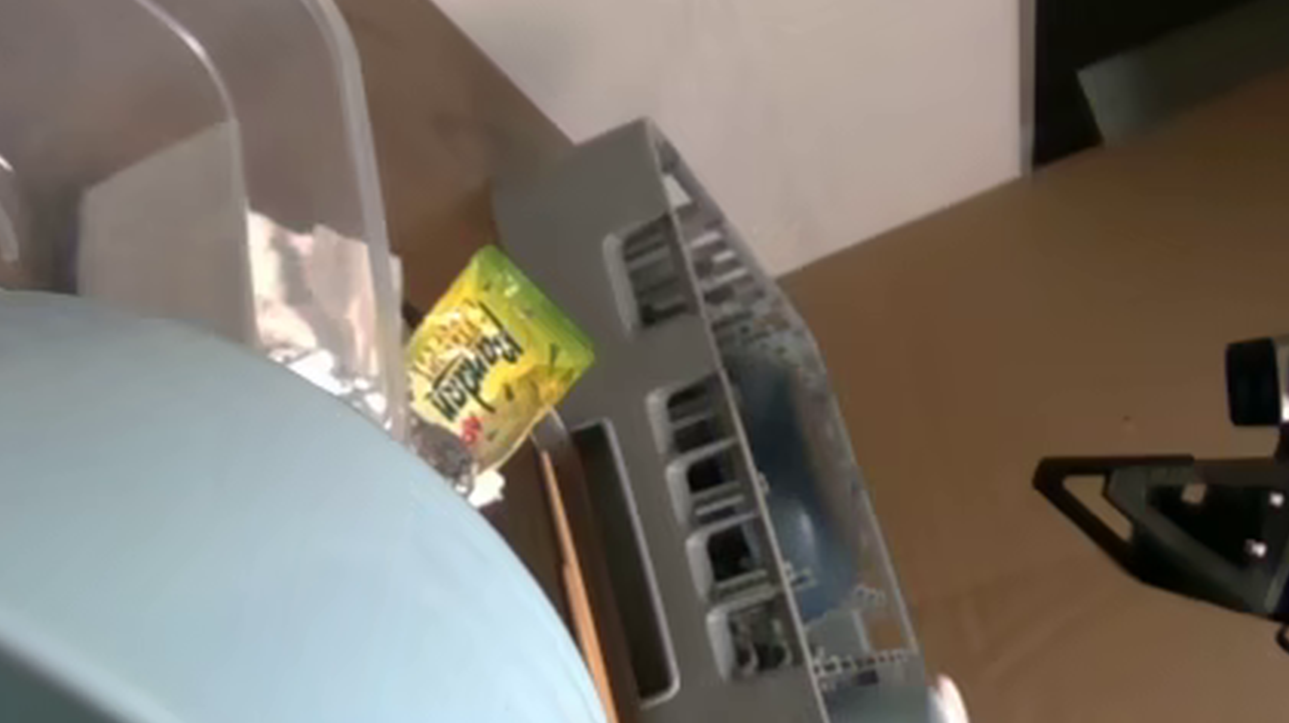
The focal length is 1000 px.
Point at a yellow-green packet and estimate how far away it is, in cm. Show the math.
Pixel: (500, 353)
Opposite edges: (431, 309), (546, 411)
Apparent size = sqrt((546 - 431)^2 + (411 - 309)^2) = 154 px
Physical size ≈ 5.4 cm
Depth = focal length * physical size / apparent size = 1000 * 5.4 / 154 = 35.1 cm
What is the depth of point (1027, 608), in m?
1.043
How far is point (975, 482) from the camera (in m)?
1.078
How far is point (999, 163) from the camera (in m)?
1.052
